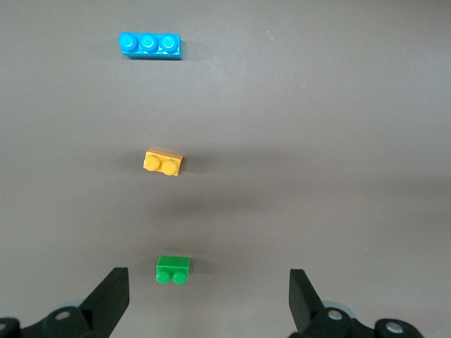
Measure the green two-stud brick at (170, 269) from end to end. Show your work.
True size ≈ 6.2 cm
Edge pixels: (156, 269), (188, 271)
Apparent size = sqrt((188 - 156)^2 + (271 - 269)^2) = 32 px
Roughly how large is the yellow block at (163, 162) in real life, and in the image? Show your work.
True size ≈ 6.0 cm
Edge pixels: (145, 158), (179, 166)
Apparent size = sqrt((179 - 145)^2 + (166 - 158)^2) = 35 px
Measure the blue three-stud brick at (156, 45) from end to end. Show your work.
True size ≈ 9.5 cm
Edge pixels: (120, 45), (180, 45)
Apparent size = 180 - 120 = 60 px
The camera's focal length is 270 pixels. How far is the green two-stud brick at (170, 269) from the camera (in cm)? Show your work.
Distance from the camera = focal length * true size / apparent size = 270 * 6.2 / 32 = 52.3 cm
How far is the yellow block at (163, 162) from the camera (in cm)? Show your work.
Distance from the camera = focal length * true size / apparent size = 270 * 6.0 / 35 = 46.3 cm
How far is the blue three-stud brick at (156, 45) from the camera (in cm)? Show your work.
Distance from the camera = focal length * true size / apparent size = 270 * 9.5 / 60 = 42.8 cm
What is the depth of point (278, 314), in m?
0.631
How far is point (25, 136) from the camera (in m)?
0.494
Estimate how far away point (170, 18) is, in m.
0.464
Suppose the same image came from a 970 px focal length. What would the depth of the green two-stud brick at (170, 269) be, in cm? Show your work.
Distance from the camera = focal length * true size / apparent size = 970 * 6.2 / 32 = 187.9 cm
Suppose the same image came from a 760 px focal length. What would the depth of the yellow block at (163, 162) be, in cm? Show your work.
Distance from the camera = focal length * true size / apparent size = 760 * 6.0 / 35 = 130.3 cm
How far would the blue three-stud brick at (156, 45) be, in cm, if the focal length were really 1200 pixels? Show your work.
Distance from the camera = focal length * true size / apparent size = 1200 * 9.5 / 60 = 190.0 cm
